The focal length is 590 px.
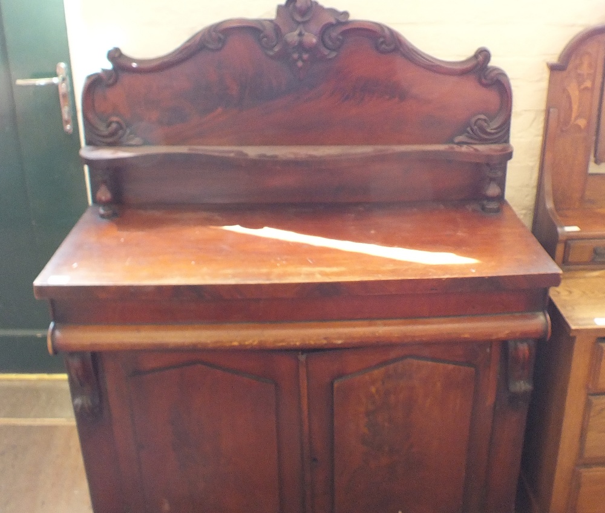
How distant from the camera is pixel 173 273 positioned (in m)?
1.22

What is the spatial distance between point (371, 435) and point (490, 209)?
653 millimetres

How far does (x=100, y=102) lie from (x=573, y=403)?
137cm

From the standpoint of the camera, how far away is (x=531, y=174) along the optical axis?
1695mm

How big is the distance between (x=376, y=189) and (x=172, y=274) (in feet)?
2.17

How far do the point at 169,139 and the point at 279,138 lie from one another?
0.29 meters

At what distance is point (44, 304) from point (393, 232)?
1.39 meters

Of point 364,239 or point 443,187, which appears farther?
point 443,187

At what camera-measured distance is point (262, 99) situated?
1.54 meters

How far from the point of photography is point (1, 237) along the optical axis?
2051 mm

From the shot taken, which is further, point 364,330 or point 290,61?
point 290,61

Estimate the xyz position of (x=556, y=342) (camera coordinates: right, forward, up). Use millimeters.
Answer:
(611, 1432, -208)

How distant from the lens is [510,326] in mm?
1274

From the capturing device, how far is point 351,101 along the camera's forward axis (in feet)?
5.10

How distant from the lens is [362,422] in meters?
1.36

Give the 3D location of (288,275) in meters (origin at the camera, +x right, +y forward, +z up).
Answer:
(-0.03, 1.21, -0.04)

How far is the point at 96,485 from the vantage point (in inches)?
56.3

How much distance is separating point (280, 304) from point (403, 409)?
39 centimetres

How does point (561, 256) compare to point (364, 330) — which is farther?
point (561, 256)

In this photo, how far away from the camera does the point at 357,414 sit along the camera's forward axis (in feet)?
4.44

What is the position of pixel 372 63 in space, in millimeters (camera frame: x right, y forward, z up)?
(181, 1526, 497)
